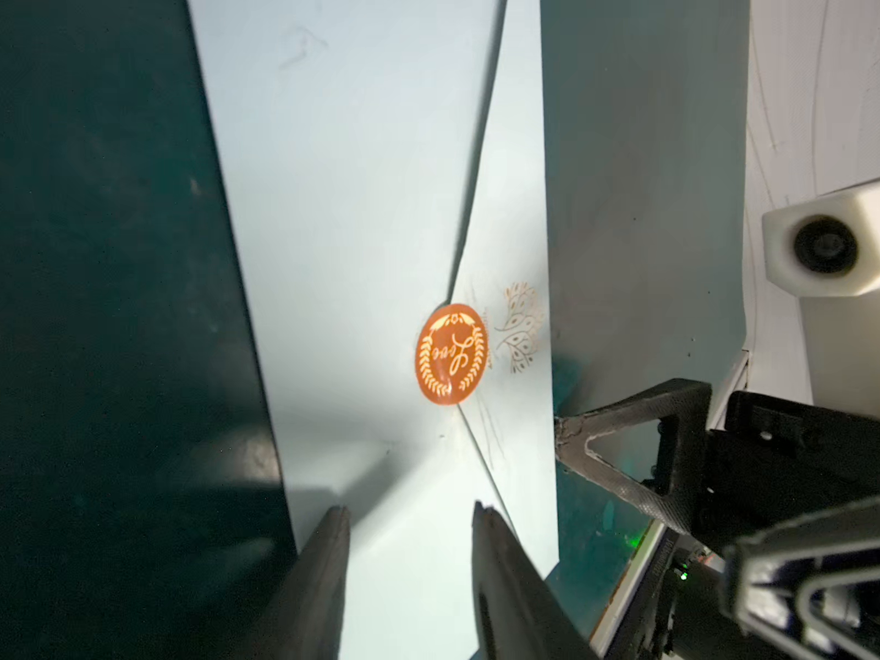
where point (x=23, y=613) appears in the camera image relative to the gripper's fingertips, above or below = below
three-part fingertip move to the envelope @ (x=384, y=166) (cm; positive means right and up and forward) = -0.7, +7.8, +3.7
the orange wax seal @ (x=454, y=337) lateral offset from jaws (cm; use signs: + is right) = +1.3
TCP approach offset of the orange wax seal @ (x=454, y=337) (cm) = 3.8
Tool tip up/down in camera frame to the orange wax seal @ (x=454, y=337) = up
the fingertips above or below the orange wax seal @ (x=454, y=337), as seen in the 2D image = below
